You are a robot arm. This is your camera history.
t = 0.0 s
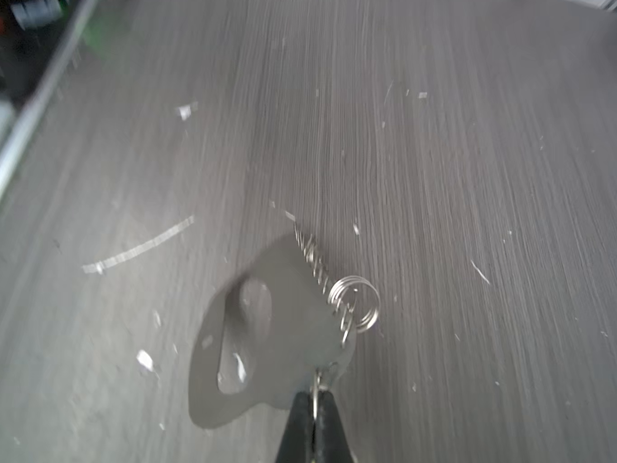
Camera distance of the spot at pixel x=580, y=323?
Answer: around 268 millimetres
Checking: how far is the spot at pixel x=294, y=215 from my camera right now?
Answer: around 255 millimetres
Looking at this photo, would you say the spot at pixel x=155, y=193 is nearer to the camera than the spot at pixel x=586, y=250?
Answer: yep
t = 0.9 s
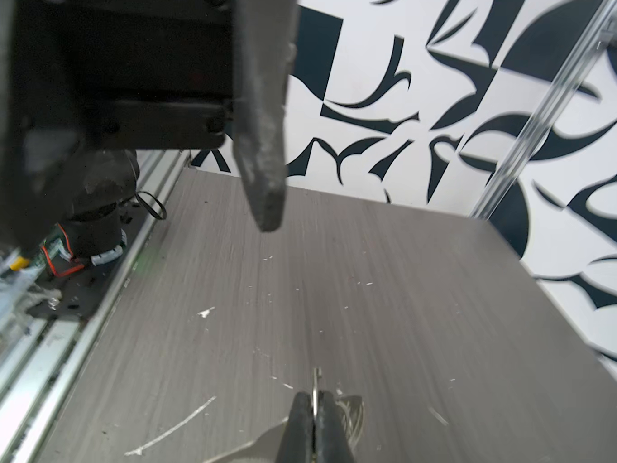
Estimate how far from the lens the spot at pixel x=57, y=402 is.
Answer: around 271 millimetres
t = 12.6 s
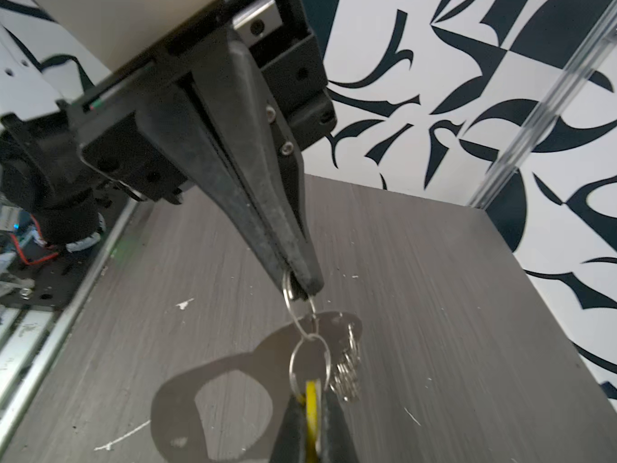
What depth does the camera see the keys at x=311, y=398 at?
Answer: around 87 millimetres
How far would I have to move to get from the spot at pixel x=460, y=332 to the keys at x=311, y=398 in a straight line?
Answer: around 438 millimetres
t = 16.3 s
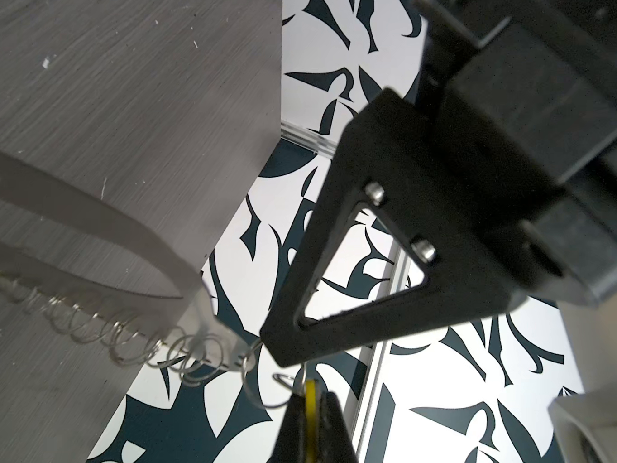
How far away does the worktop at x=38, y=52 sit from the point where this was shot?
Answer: around 215 millimetres
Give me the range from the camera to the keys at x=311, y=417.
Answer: around 83 millimetres
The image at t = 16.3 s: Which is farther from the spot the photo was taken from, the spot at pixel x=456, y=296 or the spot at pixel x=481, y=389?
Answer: the spot at pixel x=481, y=389
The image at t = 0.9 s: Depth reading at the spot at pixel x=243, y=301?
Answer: around 398 millimetres
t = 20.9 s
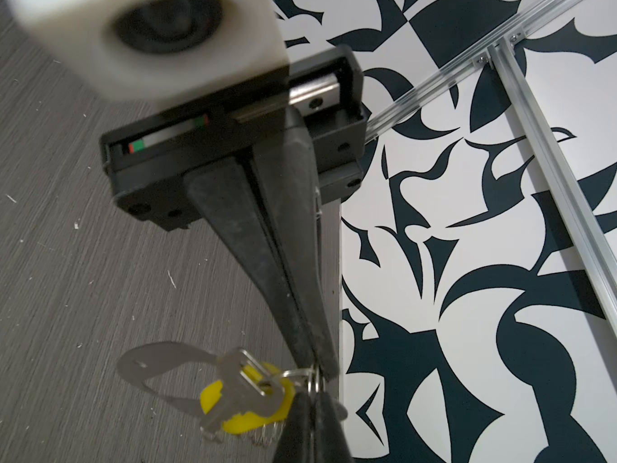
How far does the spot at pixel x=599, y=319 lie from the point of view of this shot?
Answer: around 364 millimetres
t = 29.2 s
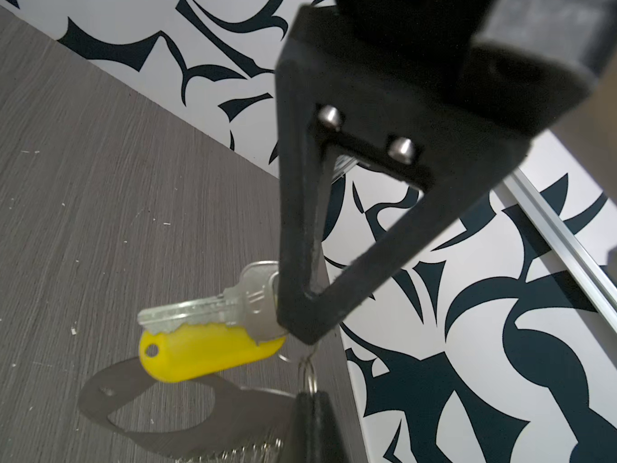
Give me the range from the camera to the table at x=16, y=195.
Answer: around 326 millimetres
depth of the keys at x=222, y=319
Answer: around 104 millimetres
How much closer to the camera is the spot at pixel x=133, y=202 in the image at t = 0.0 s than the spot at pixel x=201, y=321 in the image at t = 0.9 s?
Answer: 128 millimetres
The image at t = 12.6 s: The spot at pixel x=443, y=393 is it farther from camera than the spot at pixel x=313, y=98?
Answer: yep
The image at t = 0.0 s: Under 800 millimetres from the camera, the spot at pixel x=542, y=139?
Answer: yep
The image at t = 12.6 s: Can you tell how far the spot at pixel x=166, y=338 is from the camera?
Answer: around 336 millimetres
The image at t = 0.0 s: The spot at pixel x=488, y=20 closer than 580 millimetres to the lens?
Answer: yep
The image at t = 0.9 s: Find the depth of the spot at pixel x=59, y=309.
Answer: around 326 millimetres
